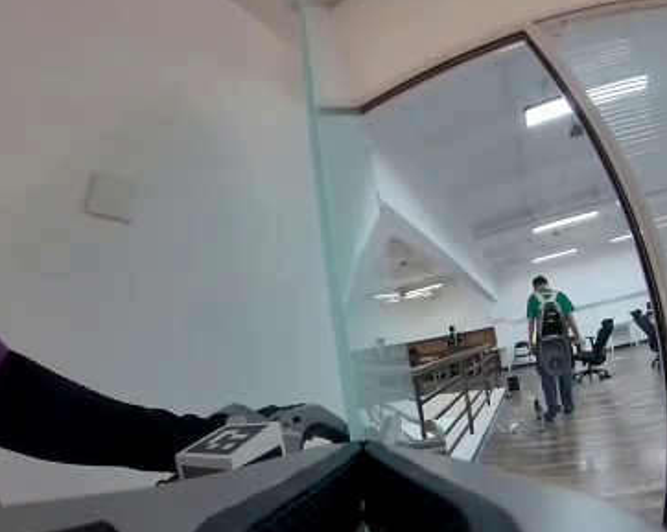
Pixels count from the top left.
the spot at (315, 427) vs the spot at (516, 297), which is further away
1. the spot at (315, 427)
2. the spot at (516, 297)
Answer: 2
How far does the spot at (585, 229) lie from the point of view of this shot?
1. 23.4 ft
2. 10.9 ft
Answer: 2
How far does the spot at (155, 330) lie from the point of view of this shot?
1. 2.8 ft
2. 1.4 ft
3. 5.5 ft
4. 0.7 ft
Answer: 2
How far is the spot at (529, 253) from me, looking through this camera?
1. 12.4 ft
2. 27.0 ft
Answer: 1
